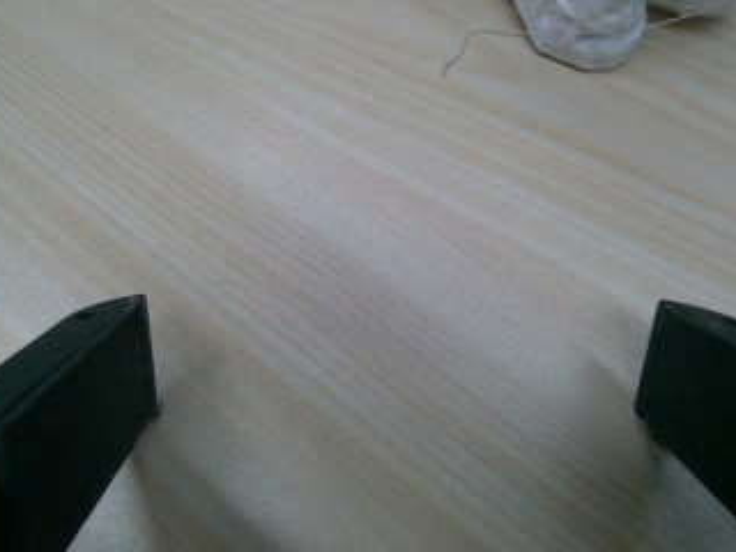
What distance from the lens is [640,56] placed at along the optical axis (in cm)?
14.5

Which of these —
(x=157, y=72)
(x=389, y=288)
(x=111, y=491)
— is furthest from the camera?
(x=157, y=72)

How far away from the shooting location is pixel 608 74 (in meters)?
0.141

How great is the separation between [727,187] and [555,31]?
0.193 feet

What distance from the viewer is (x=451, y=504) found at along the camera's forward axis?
88mm

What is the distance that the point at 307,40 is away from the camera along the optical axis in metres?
0.144

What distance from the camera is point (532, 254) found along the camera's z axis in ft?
0.369

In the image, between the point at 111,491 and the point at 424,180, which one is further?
the point at 424,180

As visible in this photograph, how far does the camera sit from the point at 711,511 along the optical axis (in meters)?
0.089

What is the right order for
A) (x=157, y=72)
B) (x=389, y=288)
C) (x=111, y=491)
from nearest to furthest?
(x=111, y=491) < (x=389, y=288) < (x=157, y=72)

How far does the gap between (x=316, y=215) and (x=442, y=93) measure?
0.168ft

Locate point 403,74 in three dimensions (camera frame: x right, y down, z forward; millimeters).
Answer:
(10, -55, 138)

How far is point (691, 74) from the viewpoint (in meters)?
0.142

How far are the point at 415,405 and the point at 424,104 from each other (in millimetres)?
80

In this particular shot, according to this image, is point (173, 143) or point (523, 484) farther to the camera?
point (173, 143)

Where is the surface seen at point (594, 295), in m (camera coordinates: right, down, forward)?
(0.048, 0.004, 0.108)

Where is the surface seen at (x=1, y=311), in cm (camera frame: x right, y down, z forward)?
(-7.8, 0.8, 10.2)

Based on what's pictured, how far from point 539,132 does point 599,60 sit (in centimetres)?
3.2

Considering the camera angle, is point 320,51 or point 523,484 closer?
point 523,484

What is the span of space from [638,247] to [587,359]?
0.103ft

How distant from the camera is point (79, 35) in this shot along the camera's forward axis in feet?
0.466

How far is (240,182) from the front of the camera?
0.390ft

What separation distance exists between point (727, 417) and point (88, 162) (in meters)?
0.136
